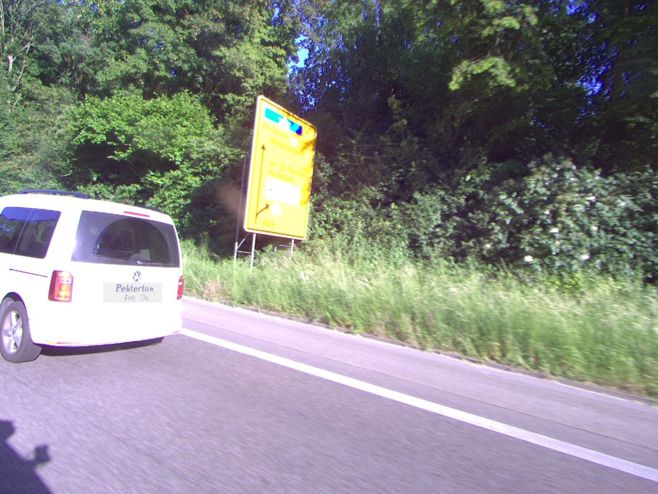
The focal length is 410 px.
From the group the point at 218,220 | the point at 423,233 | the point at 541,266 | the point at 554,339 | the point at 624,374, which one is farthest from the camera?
the point at 218,220

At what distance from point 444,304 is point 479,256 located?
3.97 meters

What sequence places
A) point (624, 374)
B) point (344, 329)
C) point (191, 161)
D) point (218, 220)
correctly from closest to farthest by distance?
point (624, 374) < point (344, 329) < point (218, 220) < point (191, 161)

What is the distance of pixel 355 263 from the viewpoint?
12.8m

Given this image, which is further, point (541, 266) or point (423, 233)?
point (423, 233)

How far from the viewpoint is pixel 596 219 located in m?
10.5

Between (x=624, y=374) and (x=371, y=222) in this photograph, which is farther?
(x=371, y=222)

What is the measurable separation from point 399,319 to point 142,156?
17563 millimetres

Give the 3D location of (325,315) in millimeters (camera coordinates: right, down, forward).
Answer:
(-82, 1453, 8883)

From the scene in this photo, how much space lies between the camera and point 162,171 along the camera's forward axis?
19909 mm

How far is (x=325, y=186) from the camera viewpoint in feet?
52.7

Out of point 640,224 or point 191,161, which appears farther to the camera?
point 191,161

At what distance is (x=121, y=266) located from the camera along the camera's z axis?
147 inches

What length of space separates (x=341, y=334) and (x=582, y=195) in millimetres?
7603

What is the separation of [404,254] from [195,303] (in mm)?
9403

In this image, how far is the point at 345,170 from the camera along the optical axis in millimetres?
15599

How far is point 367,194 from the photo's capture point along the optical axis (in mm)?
14775

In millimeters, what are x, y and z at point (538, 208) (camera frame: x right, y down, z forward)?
(5776, -1020, 11160)

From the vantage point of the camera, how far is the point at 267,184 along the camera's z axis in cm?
1302

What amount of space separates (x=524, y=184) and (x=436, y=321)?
5.38 meters

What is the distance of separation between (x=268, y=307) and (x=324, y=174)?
7576 mm

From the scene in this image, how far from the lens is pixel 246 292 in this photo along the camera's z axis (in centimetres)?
1065

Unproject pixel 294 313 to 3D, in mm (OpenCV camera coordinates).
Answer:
(-809, 1502, 9430)
